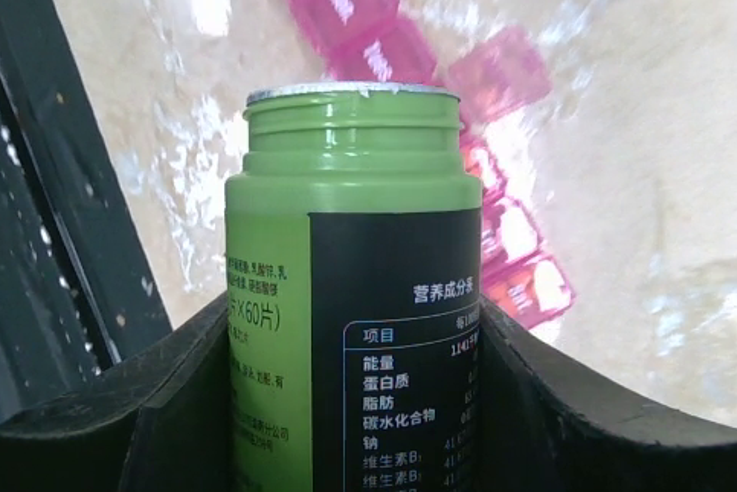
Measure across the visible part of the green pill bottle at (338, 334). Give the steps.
Physical size ≈ 4.4 cm
Edge pixels: (231, 334), (478, 334)
Size in pixels = 478 − 231 = 247 px
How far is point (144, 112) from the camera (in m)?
0.27
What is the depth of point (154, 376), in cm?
8.9
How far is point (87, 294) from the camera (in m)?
0.30
